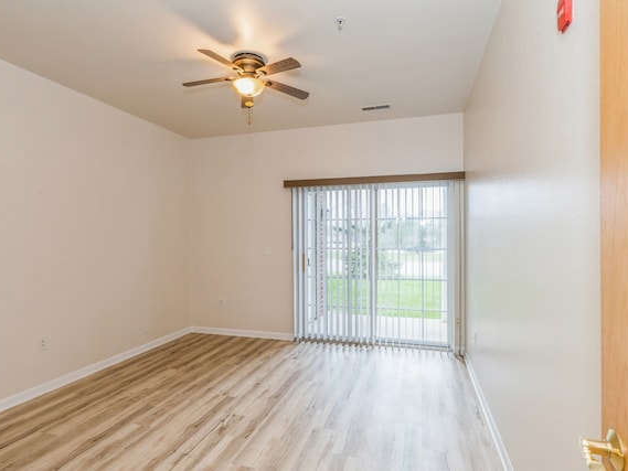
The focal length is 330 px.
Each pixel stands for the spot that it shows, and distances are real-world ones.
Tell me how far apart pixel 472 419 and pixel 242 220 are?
3.52m

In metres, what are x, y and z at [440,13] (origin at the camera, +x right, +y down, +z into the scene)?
(0.83, -1.44, 2.08)

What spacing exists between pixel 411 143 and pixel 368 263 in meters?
1.56

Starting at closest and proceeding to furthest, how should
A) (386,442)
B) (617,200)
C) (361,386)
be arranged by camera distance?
(617,200), (386,442), (361,386)

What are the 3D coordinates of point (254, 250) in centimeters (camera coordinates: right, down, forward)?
(-83, 22, 458)

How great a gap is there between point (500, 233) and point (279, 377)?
93.9 inches

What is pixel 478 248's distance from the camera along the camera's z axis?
9.21 ft

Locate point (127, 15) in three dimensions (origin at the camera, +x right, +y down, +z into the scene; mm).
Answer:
(-1209, -1428, 2159)

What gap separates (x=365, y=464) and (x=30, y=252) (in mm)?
3191

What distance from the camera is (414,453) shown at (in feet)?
6.74

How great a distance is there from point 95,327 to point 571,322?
4006mm

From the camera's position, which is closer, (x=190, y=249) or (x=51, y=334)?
(x=51, y=334)

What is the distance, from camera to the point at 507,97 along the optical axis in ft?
6.02

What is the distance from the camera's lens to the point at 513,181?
1.70 metres

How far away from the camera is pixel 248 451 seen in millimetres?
2119

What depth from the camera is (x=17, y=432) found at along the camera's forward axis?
2.39m

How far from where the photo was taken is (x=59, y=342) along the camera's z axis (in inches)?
123

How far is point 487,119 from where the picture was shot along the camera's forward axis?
94.8 inches

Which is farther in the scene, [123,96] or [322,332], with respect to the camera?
[322,332]

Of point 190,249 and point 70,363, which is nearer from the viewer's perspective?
point 70,363

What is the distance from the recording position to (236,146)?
4.65 m

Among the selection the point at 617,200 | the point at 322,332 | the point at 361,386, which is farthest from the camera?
the point at 322,332

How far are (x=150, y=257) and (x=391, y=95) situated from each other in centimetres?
344
